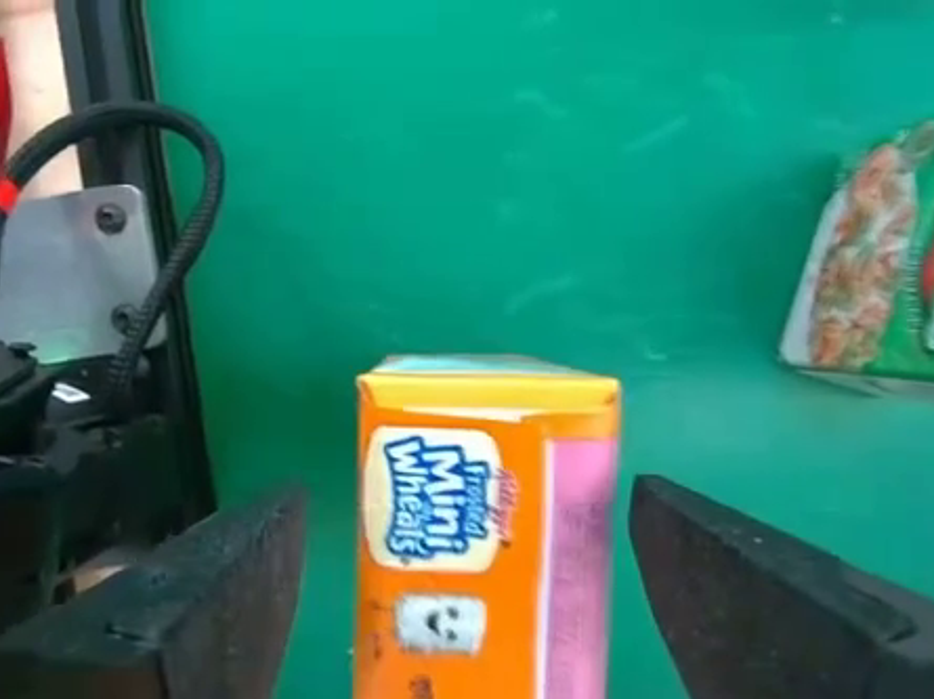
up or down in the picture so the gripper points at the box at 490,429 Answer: Up
